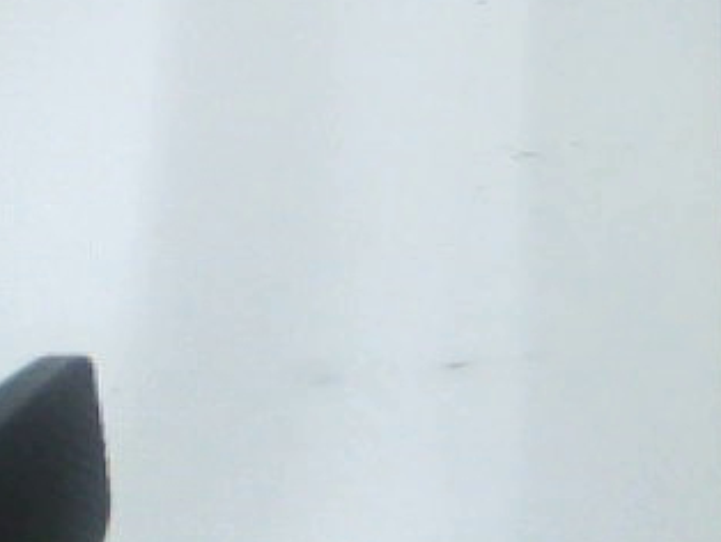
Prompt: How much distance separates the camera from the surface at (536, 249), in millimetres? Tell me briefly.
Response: The z-distance from the camera to the surface at (536, 249) is 448 millimeters.

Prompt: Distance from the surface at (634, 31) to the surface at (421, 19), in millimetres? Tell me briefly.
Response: The straight-line distance between the surface at (421, 19) and the surface at (634, 31) is 89 millimeters.

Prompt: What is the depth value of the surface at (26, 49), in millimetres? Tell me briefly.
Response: In this image, the depth of the surface at (26, 49) is roughly 515 millimeters.

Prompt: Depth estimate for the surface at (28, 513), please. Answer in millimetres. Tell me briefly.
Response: The distance between the lens and the surface at (28, 513) is 109 millimeters.

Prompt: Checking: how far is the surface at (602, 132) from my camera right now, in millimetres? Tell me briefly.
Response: The depth of the surface at (602, 132) is 446 millimeters.

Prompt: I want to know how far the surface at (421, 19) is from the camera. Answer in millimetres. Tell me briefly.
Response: From where the picture was taken, the surface at (421, 19) is about 470 millimeters away.

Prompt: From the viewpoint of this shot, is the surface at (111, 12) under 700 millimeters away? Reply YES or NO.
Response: YES

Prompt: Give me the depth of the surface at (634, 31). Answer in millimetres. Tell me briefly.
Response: The estimated depth of the surface at (634, 31) from the camera is 445 millimeters.

